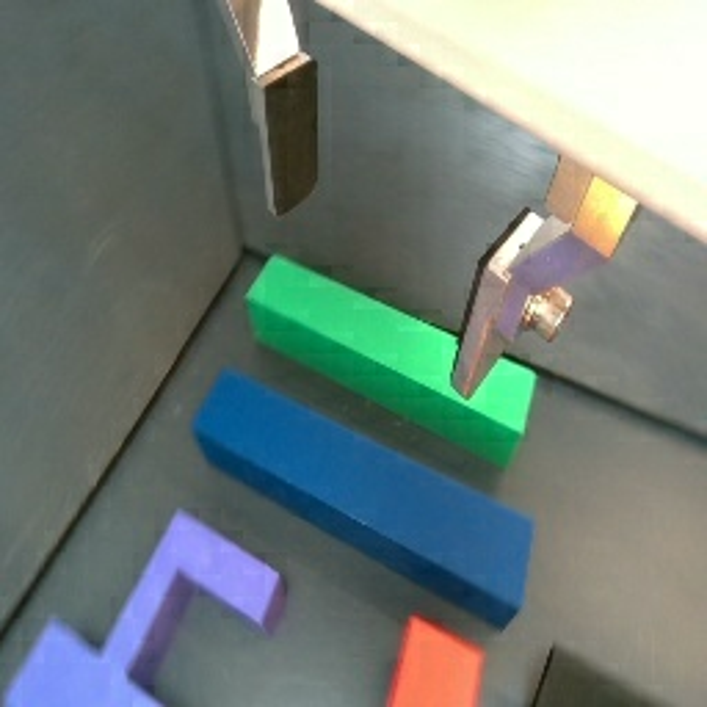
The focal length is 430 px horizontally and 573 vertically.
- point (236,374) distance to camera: 281 mm.
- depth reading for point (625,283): 287 mm.
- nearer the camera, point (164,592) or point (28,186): Point (164,592).
